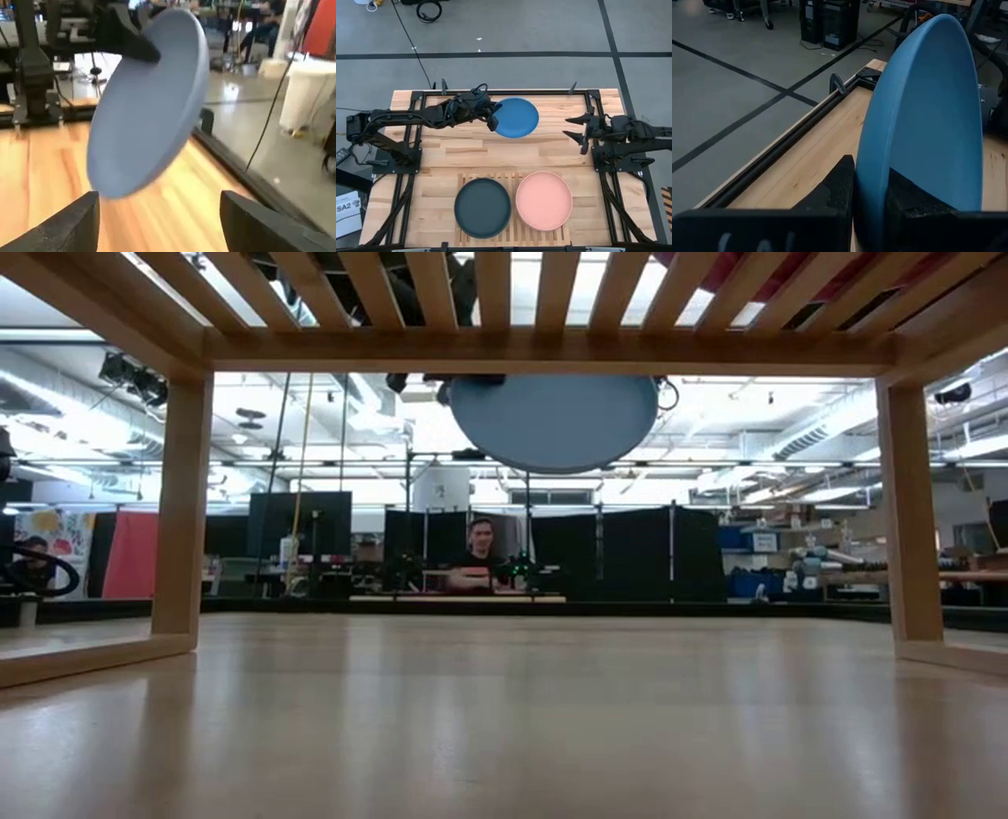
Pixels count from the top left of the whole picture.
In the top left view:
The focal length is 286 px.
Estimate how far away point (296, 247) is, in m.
0.064
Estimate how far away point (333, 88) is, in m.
2.673
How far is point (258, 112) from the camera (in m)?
3.281
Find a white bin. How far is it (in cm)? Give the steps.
Location: (310, 92)
Endpoints: (283, 128), (323, 60)
Size in the image = √((323 − 283)² + (128 − 60)²) = 79 px
Real size ≈ 75.2 cm
Depth = focal length × real size / size in the image = 286 × 75.2 / 79 = 272.2 cm
